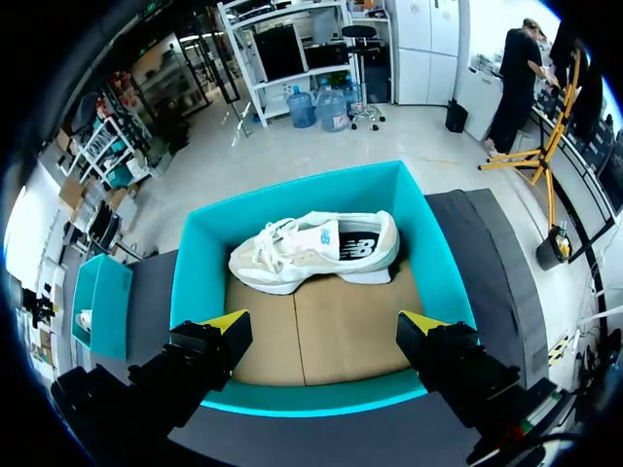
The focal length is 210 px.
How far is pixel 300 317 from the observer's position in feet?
1.06

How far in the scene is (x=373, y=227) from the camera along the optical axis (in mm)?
310

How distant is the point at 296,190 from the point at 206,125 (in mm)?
3757

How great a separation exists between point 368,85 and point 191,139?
2.87 meters

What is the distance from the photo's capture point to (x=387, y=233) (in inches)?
9.73

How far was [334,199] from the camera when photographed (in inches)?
13.06

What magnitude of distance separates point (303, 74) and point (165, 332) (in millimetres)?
2405

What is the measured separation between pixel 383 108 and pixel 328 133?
34.05 inches

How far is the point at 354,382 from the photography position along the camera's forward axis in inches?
9.74

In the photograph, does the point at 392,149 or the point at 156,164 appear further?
the point at 156,164

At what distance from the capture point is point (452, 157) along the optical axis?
1.51 metres

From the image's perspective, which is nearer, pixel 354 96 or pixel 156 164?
pixel 354 96

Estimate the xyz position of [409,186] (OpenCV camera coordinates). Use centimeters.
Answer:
(12.2, -7.8, 27.2)

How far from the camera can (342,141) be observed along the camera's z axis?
5.840 feet

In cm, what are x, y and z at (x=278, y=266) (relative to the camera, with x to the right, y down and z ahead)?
(-6.6, 3.7, 28.4)

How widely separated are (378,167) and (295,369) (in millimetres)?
339

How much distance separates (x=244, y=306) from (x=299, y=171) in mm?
1480

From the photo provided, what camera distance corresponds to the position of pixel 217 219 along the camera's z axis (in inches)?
12.71

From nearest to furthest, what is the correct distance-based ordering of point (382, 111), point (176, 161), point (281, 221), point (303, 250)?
point (303, 250) → point (281, 221) → point (382, 111) → point (176, 161)

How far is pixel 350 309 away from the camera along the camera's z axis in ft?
1.04

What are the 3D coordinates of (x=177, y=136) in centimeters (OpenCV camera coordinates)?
(-255.4, -178.7, 252.3)

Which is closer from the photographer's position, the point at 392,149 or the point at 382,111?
the point at 392,149

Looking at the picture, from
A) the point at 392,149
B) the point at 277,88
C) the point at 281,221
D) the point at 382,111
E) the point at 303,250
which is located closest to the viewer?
the point at 303,250
